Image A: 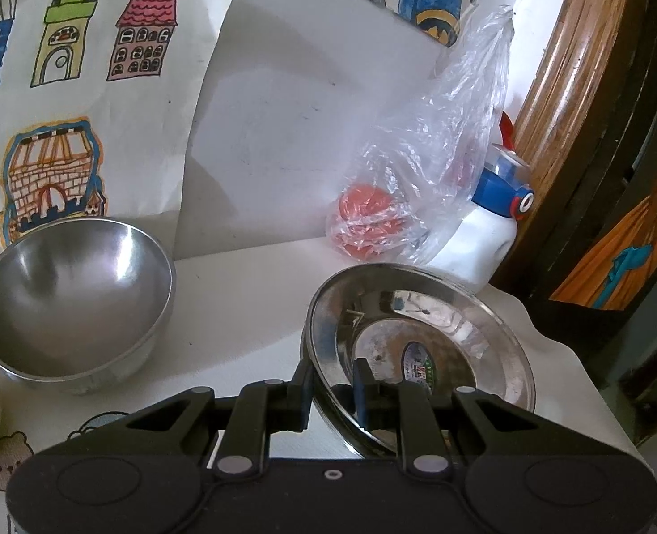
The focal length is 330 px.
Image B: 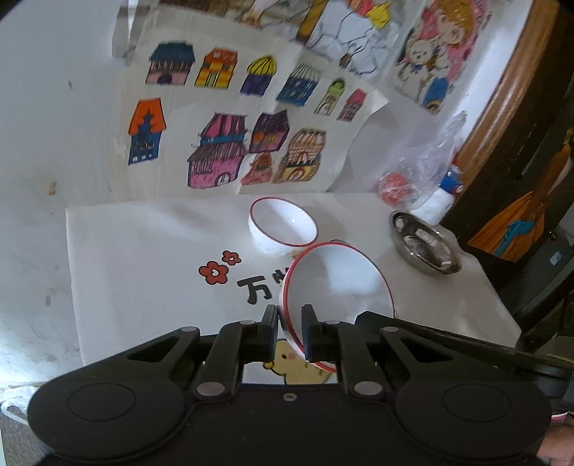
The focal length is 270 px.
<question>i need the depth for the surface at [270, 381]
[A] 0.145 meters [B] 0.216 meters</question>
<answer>[B] 0.216 meters</answer>
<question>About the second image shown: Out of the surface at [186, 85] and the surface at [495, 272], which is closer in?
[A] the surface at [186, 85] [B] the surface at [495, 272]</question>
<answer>[A] the surface at [186, 85]</answer>
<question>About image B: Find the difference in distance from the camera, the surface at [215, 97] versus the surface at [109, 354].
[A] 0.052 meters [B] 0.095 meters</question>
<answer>[B] 0.095 meters</answer>
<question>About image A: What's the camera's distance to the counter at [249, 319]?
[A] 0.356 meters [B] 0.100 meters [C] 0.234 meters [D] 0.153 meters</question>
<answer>[C] 0.234 meters</answer>
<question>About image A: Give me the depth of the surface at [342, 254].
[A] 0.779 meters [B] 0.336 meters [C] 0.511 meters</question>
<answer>[B] 0.336 meters</answer>
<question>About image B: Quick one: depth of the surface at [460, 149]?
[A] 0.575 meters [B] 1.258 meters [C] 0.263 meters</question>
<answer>[A] 0.575 meters</answer>
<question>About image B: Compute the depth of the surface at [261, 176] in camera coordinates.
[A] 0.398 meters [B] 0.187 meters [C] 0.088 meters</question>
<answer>[A] 0.398 meters</answer>
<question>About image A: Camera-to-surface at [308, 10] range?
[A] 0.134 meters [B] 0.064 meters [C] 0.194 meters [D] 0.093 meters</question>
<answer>[C] 0.194 meters</answer>
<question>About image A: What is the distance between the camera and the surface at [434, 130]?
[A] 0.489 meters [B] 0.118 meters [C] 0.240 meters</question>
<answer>[C] 0.240 meters</answer>
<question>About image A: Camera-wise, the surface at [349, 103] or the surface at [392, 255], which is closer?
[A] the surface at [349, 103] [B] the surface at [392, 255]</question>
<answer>[A] the surface at [349, 103]</answer>
